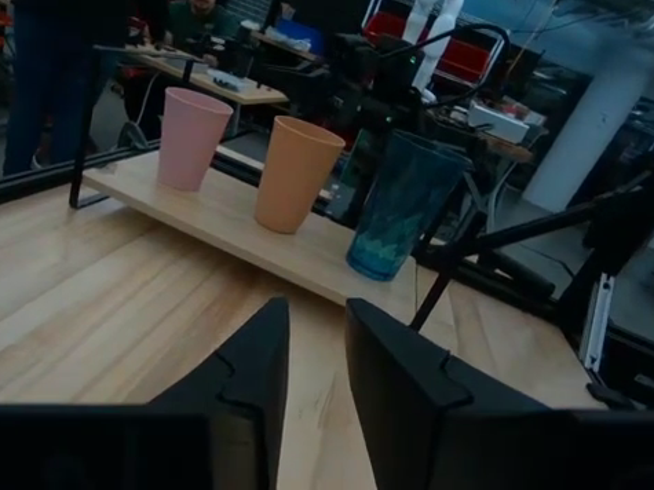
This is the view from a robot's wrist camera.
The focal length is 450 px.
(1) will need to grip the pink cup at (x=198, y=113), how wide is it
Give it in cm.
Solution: Looks like 6.4 cm.
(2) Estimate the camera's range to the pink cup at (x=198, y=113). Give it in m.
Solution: 0.503 m from the camera.
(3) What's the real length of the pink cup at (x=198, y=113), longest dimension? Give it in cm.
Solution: Around 12.6 cm long.
